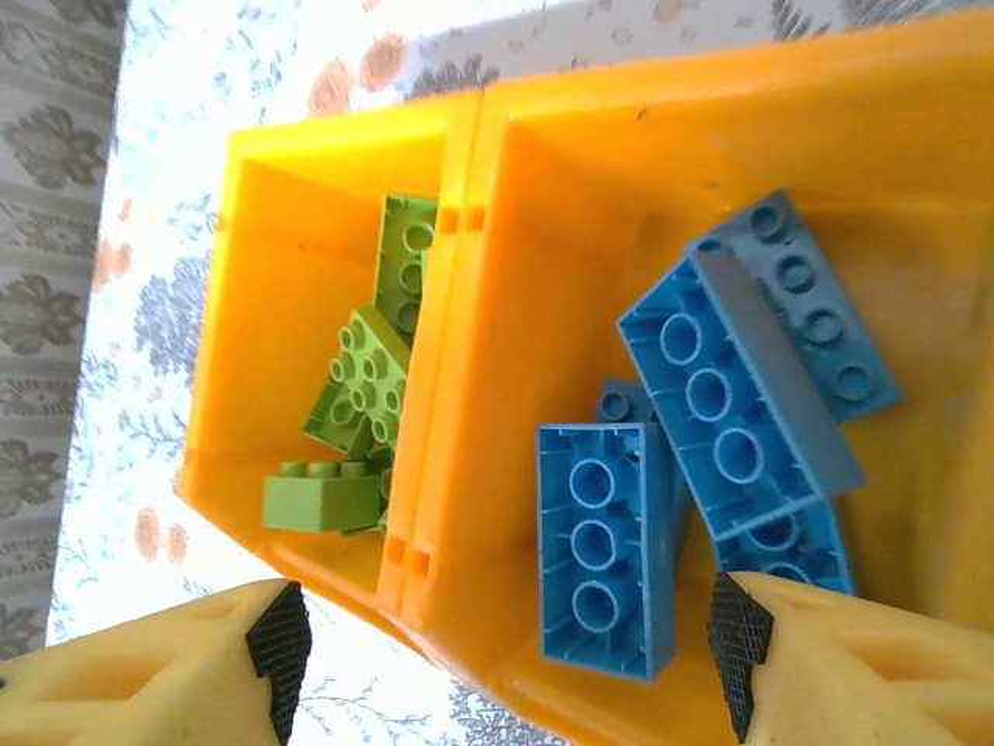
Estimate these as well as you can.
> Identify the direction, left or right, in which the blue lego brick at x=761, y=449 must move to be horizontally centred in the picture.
left
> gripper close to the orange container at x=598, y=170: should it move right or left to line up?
right
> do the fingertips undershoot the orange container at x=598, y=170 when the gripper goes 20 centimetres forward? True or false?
false
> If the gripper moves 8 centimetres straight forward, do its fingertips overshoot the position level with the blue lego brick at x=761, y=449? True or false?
true
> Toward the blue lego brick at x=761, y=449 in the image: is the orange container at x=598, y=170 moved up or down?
down
